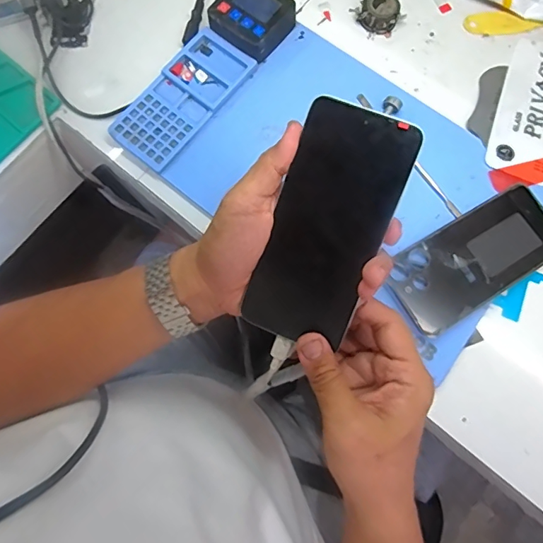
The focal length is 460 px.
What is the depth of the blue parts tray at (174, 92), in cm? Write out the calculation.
Edges: (231, 45), (131, 153)
Real size parallel to the image plane ≈ 14.7 cm
Size in pixels = √((231 − 131)² + (153 − 45)²) = 147 px
Distance = focal length × real size ÷ size in pixels = 460 × 14.7 ÷ 147 = 46.0 cm
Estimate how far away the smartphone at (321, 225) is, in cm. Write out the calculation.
Edges: (369, 110), (289, 340)
Real size parallel to the image plane ≈ 16.5 cm
Size in pixels = √((369 − 289)² + (340 − 110)²) = 244 px
Distance = focal length × real size ÷ size in pixels = 460 × 16.5 ÷ 244 = 31.1 cm
